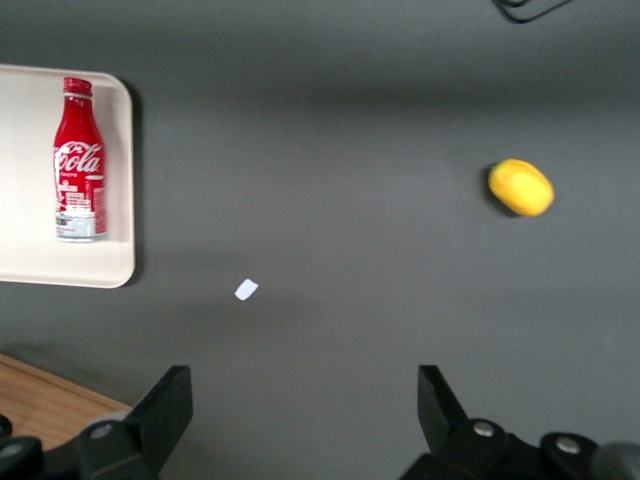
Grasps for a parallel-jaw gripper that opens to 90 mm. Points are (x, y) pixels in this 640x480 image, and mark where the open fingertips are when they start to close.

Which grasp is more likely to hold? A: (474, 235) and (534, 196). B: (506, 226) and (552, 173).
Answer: B

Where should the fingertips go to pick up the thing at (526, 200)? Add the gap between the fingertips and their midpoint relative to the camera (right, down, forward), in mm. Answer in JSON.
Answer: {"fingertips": [[494, 208], [537, 165]], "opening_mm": 74, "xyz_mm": [240, -67, 481]}

